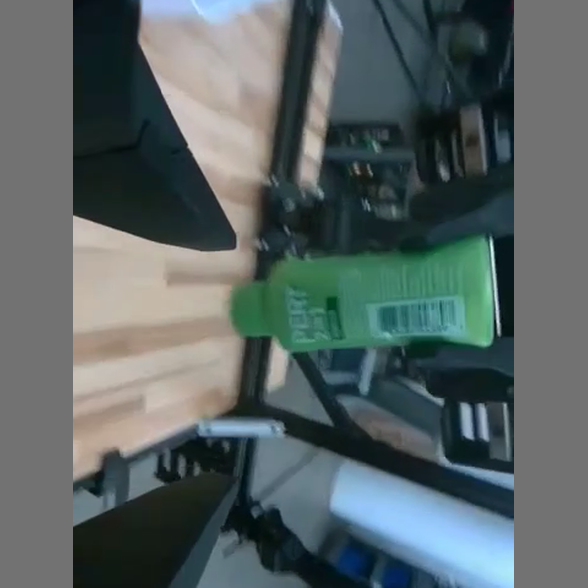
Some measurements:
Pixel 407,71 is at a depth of 4224 millimeters.
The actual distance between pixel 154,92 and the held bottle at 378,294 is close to 93 millimeters.
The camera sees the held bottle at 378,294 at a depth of 136 millimeters.
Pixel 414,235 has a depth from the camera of 141 millimeters.
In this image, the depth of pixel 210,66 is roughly 552 millimeters.
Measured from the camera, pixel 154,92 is 65 millimeters away.
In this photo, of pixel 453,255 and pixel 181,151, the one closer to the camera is pixel 181,151.
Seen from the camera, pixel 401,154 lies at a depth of 2006 millimeters.
